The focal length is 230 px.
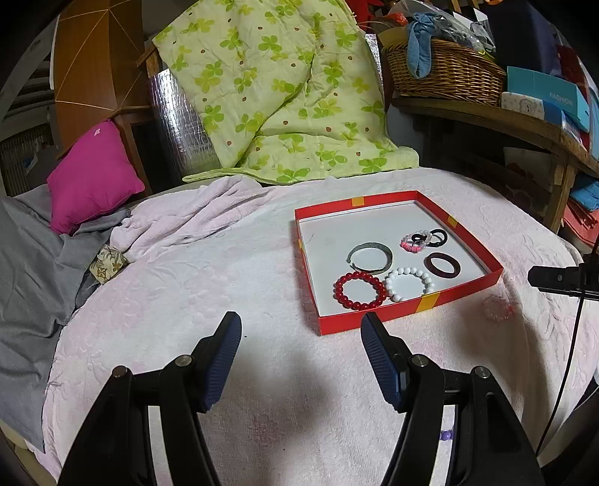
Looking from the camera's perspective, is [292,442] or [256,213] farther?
[256,213]

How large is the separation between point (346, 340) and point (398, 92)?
90.2cm

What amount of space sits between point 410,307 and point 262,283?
206 millimetres

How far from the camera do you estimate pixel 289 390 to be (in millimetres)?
199

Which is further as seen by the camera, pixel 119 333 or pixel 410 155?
pixel 410 155

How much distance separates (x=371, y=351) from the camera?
0.326 feet

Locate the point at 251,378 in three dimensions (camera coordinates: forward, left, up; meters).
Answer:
(0.214, 0.050, -0.128)

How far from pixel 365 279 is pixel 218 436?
0.828 ft

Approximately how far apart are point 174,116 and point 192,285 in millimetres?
877

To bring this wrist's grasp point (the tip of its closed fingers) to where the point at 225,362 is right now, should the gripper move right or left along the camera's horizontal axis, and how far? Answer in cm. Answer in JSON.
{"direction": "left", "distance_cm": 3.1}

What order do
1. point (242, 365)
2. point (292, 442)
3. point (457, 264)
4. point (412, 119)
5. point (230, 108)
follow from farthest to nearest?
point (412, 119)
point (230, 108)
point (457, 264)
point (242, 365)
point (292, 442)

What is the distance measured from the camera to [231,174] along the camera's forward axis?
2.221 feet

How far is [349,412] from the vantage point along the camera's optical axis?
0.170m

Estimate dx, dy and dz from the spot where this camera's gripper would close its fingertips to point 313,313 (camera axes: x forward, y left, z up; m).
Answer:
(0.144, -0.018, -0.035)

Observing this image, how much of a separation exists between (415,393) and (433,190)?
57.8 cm

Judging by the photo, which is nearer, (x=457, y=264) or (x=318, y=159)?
(x=457, y=264)

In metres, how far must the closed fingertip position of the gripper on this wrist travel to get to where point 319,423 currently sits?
0.122

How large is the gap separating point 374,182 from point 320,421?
575 millimetres

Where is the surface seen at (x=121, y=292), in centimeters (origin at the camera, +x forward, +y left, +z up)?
(38.1, 38.0, -7.6)

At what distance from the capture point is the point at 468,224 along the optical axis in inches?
14.35

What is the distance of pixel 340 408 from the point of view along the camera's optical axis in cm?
17.5

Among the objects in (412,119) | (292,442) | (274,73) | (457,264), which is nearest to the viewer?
(292,442)

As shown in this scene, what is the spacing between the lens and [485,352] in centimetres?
17.3

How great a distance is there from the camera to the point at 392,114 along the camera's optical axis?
0.879 meters

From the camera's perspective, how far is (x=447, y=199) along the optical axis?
456 mm

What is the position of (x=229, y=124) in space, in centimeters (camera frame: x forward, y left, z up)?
(75.3, 26.8, 51.0)

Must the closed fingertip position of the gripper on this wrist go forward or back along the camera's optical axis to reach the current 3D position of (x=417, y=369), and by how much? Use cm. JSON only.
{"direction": "back", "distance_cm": 6.1}
